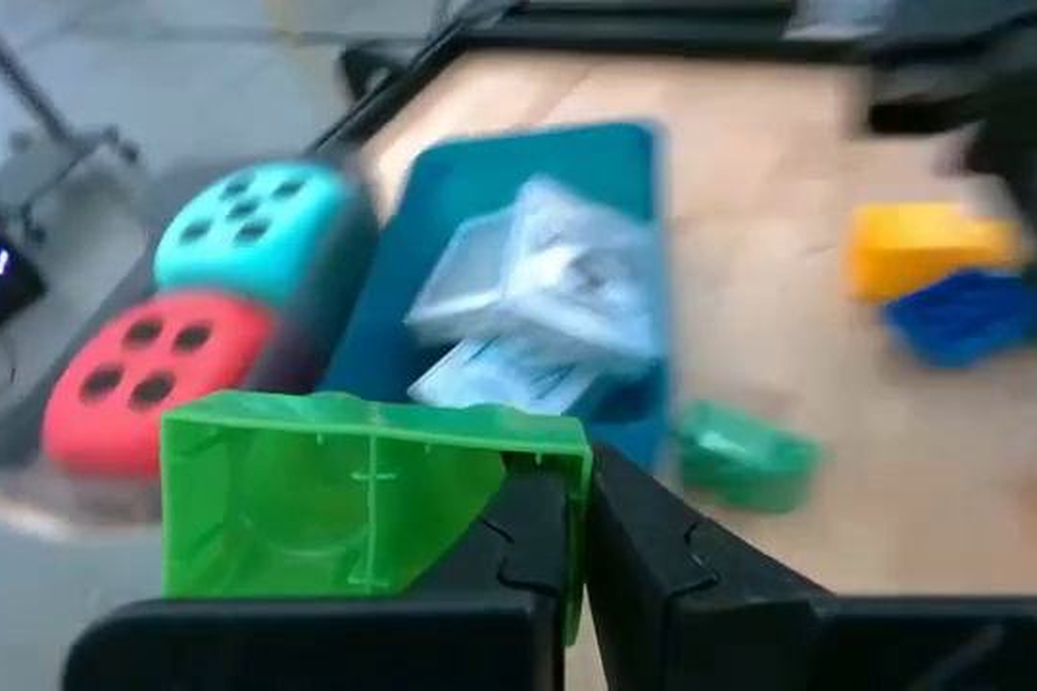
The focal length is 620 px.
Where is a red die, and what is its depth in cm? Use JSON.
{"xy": [177, 348], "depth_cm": 23.9}
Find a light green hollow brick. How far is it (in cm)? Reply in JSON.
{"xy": [313, 511], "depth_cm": 9.9}
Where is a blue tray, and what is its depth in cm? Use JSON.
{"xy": [600, 156], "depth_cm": 31.9}
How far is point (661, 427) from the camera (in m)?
0.21
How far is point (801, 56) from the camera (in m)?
0.42
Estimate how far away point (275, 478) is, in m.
0.10
